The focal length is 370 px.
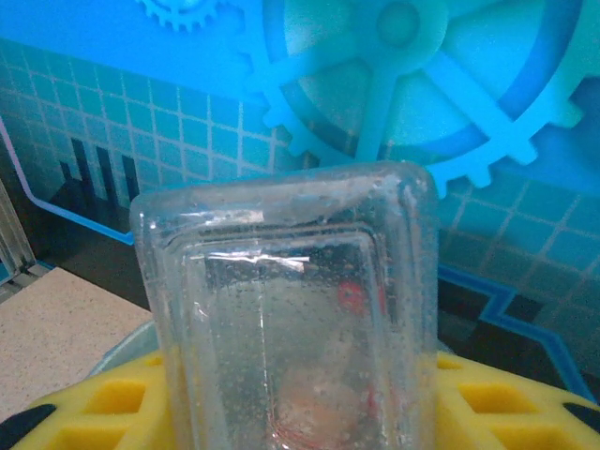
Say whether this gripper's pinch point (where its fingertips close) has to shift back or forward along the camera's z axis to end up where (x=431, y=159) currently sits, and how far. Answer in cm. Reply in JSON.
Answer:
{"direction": "forward", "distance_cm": 21.8}

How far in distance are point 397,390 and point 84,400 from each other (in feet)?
0.178

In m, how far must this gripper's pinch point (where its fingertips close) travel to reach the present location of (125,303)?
0.635

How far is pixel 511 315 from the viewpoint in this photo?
356 mm

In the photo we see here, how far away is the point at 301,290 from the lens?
0.199 ft

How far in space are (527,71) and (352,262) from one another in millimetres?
269

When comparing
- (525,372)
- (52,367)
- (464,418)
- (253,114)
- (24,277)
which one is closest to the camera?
(464,418)

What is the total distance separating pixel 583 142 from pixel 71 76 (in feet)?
1.688

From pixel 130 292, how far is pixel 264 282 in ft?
2.114

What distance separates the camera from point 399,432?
0.197ft

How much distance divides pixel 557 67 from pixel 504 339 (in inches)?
10.23

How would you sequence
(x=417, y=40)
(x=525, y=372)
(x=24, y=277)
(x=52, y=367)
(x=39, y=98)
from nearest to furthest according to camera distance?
(x=417, y=40)
(x=525, y=372)
(x=39, y=98)
(x=52, y=367)
(x=24, y=277)

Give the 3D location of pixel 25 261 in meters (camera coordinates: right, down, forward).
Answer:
(-0.534, 0.063, 0.703)

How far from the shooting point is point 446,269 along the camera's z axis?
1.177 ft

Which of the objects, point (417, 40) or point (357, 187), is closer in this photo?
point (357, 187)

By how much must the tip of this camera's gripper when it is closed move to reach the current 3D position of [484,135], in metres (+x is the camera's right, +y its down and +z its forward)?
(0.141, -0.108, 0.192)

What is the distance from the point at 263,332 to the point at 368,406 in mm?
21

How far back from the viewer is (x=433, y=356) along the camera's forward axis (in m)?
0.062

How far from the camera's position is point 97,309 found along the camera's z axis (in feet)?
2.035

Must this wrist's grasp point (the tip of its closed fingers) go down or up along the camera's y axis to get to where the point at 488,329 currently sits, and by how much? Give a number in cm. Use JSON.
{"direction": "down", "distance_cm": 6.9}

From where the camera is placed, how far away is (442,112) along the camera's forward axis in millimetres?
288

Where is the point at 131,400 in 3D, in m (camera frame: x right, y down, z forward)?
(-0.032, 0.033, 0.069)

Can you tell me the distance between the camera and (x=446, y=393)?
67 millimetres

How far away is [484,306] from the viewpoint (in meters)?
0.363

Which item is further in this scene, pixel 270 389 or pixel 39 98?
pixel 39 98

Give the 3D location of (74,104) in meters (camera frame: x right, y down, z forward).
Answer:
(-0.280, -0.153, 0.448)

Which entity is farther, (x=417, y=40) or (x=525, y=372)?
(x=525, y=372)
